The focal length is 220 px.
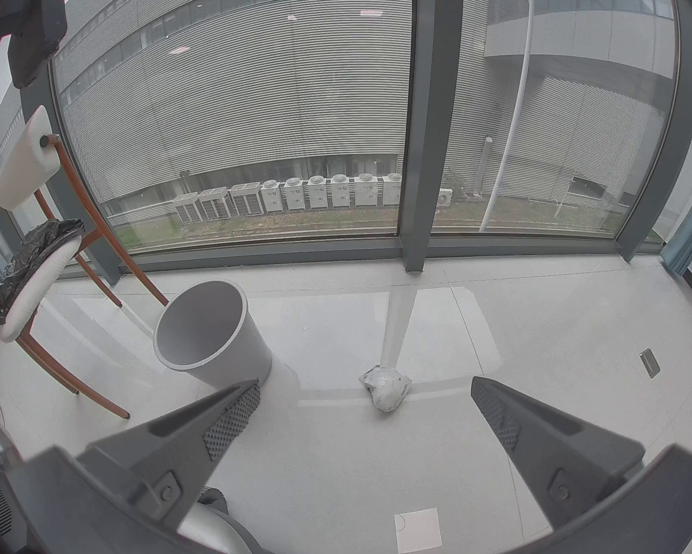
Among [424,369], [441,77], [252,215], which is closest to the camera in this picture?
[441,77]

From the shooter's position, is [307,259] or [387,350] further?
[307,259]

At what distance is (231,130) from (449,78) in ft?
2.134

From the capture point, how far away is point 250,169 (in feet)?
2.329

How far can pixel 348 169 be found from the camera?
715 mm

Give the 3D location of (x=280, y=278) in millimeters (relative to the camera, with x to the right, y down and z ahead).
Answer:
(-248, 6, 831)

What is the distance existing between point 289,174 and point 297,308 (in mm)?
459

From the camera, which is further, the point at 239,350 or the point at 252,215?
the point at 252,215

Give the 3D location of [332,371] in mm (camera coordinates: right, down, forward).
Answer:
(-39, 252, 574)

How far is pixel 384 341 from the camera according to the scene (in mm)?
624

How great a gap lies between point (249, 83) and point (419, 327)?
0.895m

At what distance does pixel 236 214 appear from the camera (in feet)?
2.766

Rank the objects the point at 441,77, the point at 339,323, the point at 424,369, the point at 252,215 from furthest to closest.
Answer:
1. the point at 252,215
2. the point at 339,323
3. the point at 424,369
4. the point at 441,77

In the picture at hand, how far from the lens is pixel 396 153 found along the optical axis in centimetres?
66.6

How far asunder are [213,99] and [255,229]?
0.512 metres

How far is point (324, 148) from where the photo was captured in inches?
26.08

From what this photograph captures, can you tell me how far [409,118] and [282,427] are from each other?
912 mm

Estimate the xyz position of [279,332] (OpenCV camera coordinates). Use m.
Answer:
(-0.206, 0.169, 0.671)

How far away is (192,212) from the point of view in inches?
32.48

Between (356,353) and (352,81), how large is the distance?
774 millimetres

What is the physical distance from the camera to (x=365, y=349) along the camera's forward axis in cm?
61.1

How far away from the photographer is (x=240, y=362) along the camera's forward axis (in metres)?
0.451

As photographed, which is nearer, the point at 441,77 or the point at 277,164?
the point at 441,77
